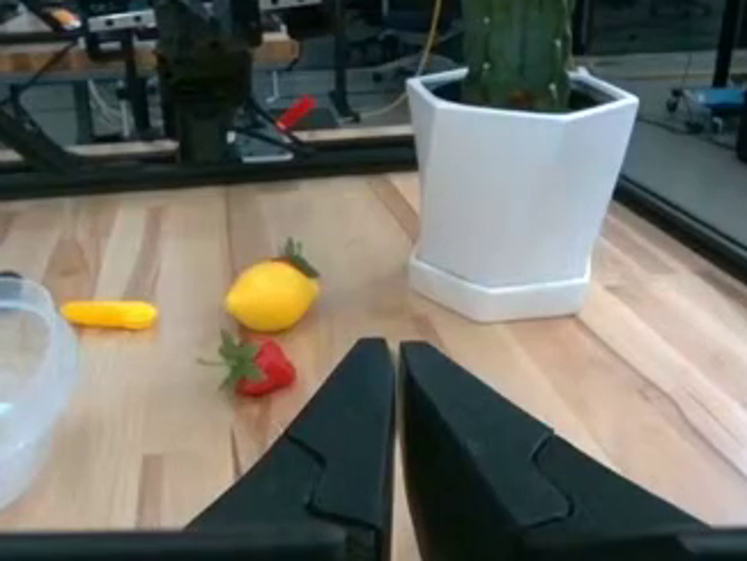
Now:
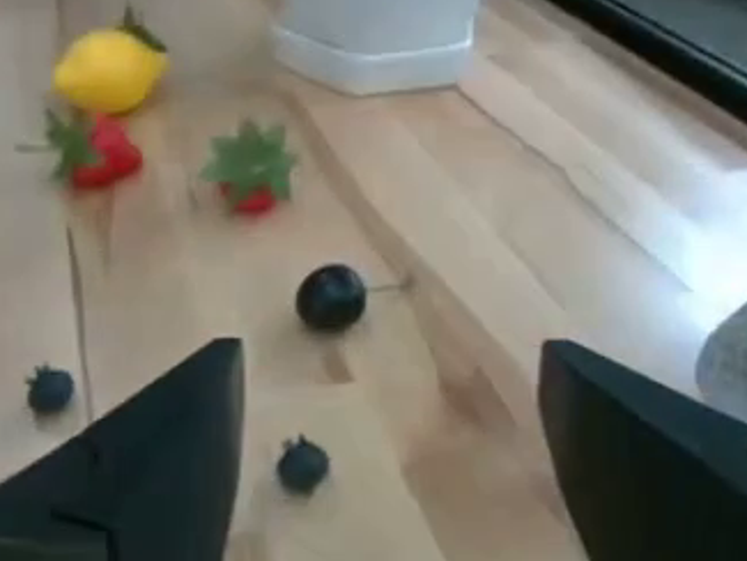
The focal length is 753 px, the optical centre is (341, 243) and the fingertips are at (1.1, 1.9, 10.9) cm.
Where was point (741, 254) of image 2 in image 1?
out of view
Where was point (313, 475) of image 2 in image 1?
out of view
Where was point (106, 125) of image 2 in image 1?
[269, 345]
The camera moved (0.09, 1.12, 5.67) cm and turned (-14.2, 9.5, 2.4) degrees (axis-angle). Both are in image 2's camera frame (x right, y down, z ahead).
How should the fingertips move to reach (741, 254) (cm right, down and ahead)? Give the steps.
Match in image 1: out of view, so can't triangulate
Depth by eye ≈ 32.2 cm
Right of the camera ≈ 17.3 cm
Down from the camera ≈ 0.5 cm
Offset = (right, down, depth) − fingertips = (17.3, 0.5, 32.2) − (1.1, 1.9, 10.9) = (16.2, -1.4, 21.3) cm
Would the fingertips close on that exact spot? no
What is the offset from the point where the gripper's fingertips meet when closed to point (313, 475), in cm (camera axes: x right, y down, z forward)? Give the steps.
Match in image 1: out of view, so can't triangulate
Depth by eye ≈ 21.8 cm
Right of the camera = (x − centre x) × depth ÷ focal length = (313 − 341) × 21.8 ÷ 753 = -0.8 cm
Down from the camera = (y − centre y) × depth ÷ focal length = (475 − 243) × 21.8 ÷ 753 = 6.7 cm
Offset = (right, down, depth) − fingertips = (-0.8, 6.7, 21.8) − (1.1, 1.9, 10.9) = (-1.9, 4.8, 10.9) cm
Would the fingertips close on that exact spot? no
